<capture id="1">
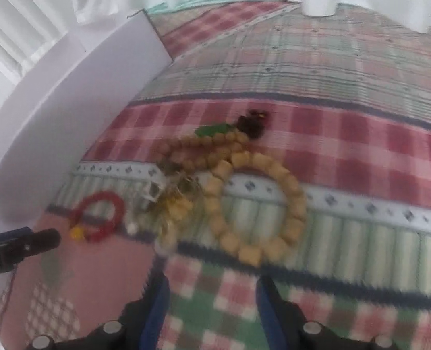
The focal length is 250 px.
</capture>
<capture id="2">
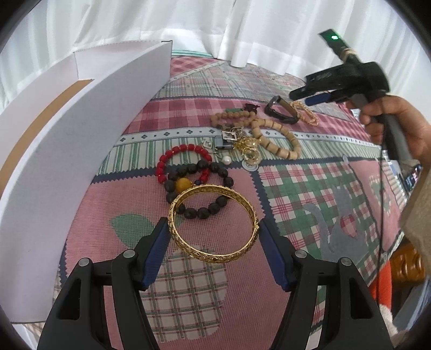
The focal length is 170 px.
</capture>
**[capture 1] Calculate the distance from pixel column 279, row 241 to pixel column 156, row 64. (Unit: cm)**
Approx. 29.1 cm

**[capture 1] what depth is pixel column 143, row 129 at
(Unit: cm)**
Approx. 28.0 cm

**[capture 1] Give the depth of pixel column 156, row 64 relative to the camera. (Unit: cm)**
Approx. 32.3 cm

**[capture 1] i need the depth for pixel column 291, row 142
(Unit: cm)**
Approx. 20.9 cm

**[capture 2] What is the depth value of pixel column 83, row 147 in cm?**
Approx. 13.5 cm

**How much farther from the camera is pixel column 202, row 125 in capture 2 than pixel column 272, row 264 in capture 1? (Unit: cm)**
8.2 cm

